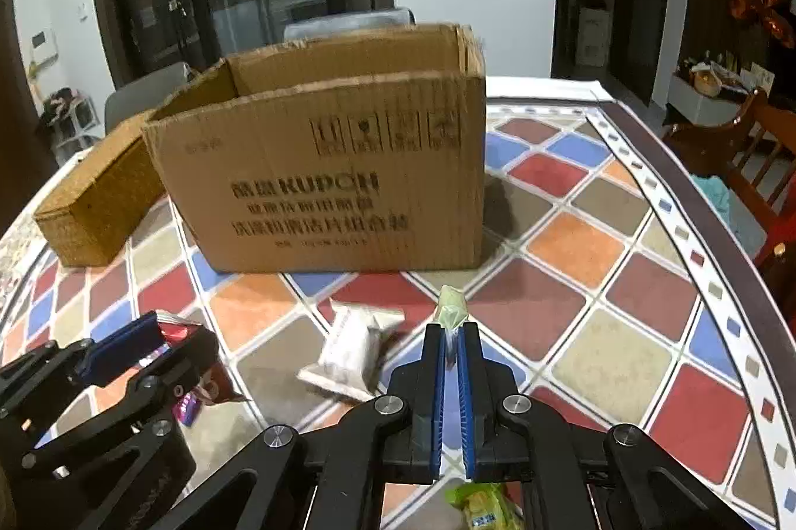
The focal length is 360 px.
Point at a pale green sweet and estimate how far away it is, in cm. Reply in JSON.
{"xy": [452, 309], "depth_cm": 12.7}
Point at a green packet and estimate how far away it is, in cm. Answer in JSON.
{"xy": [489, 522], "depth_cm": 13.3}
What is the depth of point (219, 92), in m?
0.267
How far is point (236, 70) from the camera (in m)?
0.280
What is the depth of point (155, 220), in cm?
33.9
